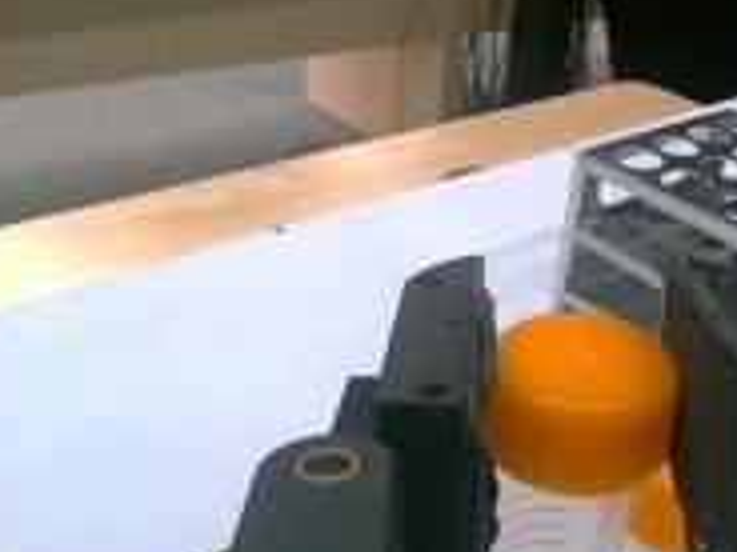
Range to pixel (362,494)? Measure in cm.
6.8 cm.
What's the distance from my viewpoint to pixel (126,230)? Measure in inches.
17.8 in.
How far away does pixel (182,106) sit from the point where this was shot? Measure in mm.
2441 mm.
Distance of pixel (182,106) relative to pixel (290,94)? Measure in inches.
11.8 in.
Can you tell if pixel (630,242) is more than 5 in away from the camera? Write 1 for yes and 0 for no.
1
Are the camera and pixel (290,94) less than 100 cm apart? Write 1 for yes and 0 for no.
0
